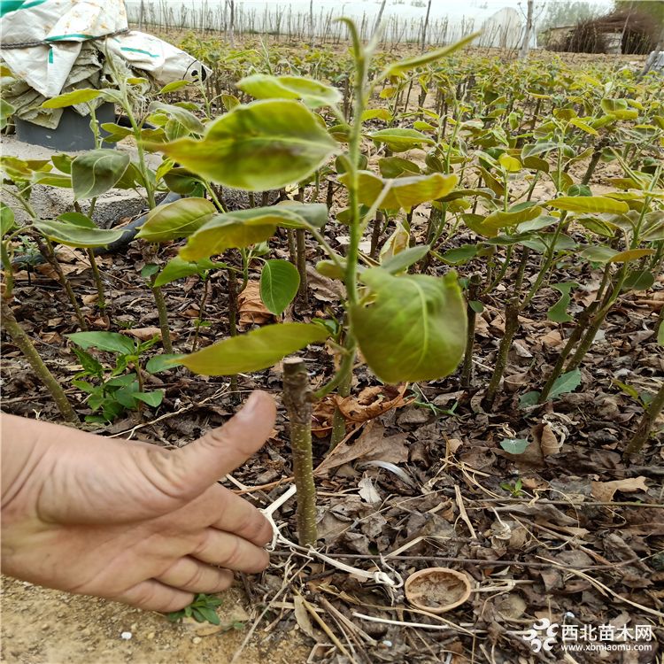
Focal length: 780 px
Query: Looking at this photo, what's the depth of the green leaf at (258, 147)? No need to be exact.
Result: 440 mm
Query: Depth check: which is nearer the camera, the black plastic container at (66, 130) or the cut stem at (301, 446)?
Result: The cut stem
Query: depth of point (438, 459)
No need to be exact.
Result: 748 mm
Query: From where this photo was taken, how far away is point (550, 446)? No need to be exact.
Result: 736 mm
Query: Length of the straight line joining the black plastic container at (66, 130) and the cut stem at (301, 446)? No need to be exact.
Result: 1396 mm
Query: So how far is the green leaf at (258, 147) from point (550, 446)? No need to be exact.
Result: 442 mm
Query: Less than 600 mm from the camera: is that where point (202, 387) is? Write 1 for yes and 0 for no.
Result: 0
